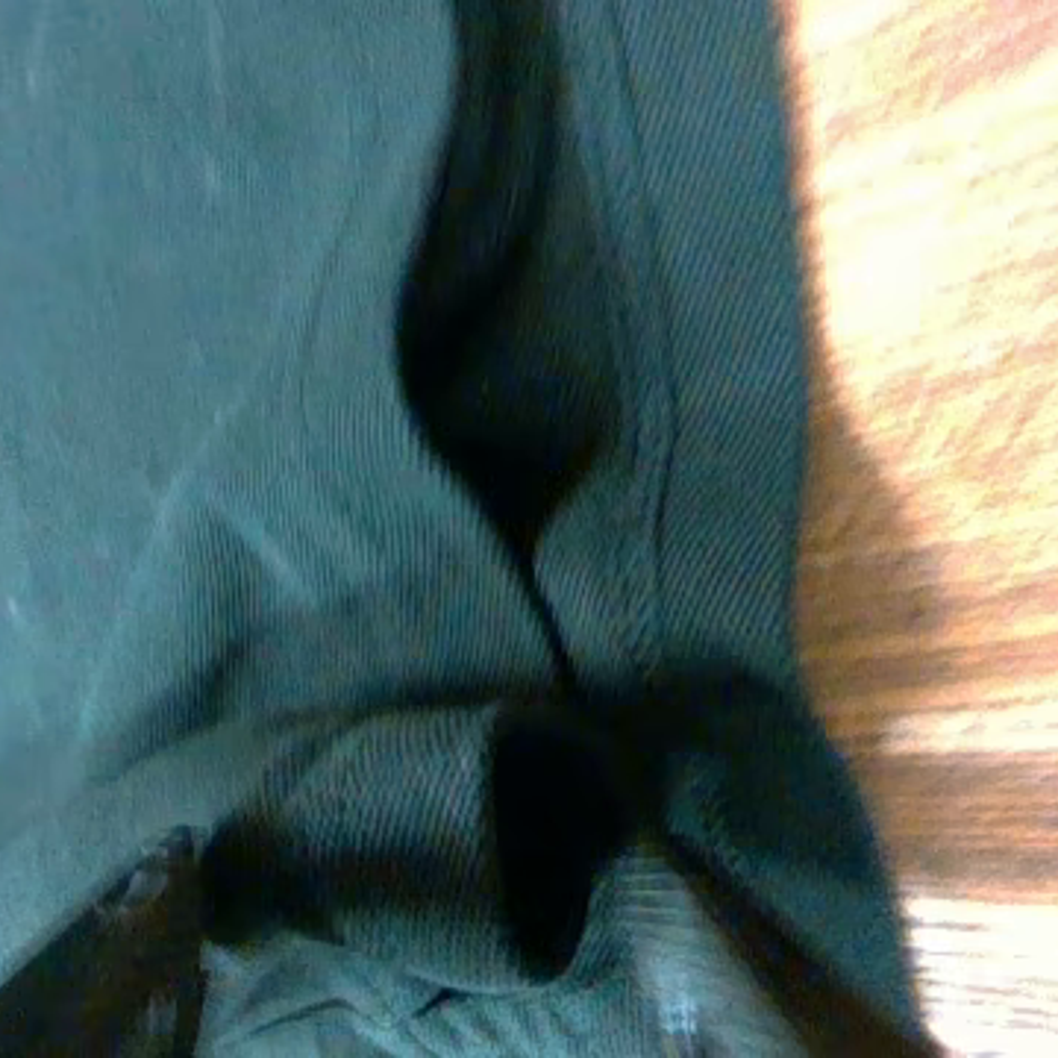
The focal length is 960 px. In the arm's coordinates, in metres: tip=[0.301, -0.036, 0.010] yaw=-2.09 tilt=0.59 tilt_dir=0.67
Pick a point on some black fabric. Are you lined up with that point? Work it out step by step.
Black fabric: pixel (160, 365)
Spot straight below the gripper: (461, 855)
Gap right in the image ≈ -0.065 m
Gap up in the image ≈ 0.047 m
Image right, in the arm's axes = (cos(yaw), sin(yaw)) = (cos(-2.09), sin(-2.09)) = (-0.496, -0.868)
Image up, in the arm's axes = (-sin(yaw), cos(yaw)) = (0.868, -0.496)
Move = gap right * image right + gap up * image up = -0.065 * (-0.496, -0.868) + 0.047 * (0.868, -0.496) = (0.073, 0.033) m
Goal = tip + move = (0.301, -0.036) + (0.073, 0.033) = (0.374, -0.003) m
Length of the move = sqrt(0.073^2 + 0.033^2) = 0.080 m
Lined up (within 0.02 m)? 0.080 >= 0.02, so no
